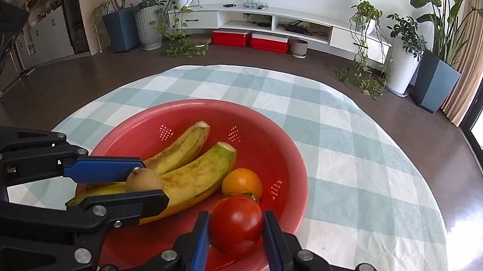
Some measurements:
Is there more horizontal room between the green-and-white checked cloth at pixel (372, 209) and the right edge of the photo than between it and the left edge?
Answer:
no
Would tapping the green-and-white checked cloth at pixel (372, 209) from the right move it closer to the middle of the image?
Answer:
yes
